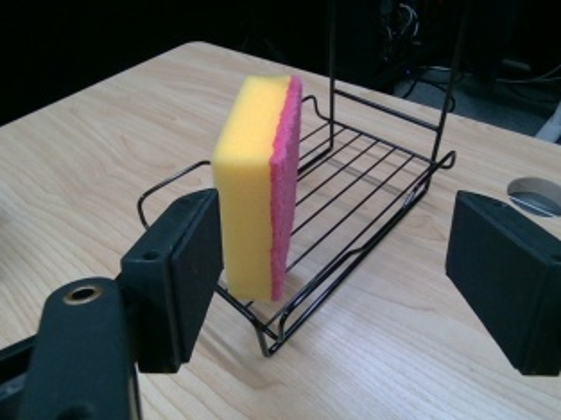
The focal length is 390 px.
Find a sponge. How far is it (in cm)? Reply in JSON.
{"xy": [255, 180], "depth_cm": 15.6}
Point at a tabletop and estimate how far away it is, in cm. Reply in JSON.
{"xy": [60, 169], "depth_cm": 40.0}
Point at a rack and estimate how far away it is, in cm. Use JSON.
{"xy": [355, 178], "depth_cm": 35.9}
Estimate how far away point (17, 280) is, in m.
0.300
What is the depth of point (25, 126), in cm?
46.8
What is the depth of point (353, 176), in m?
0.362
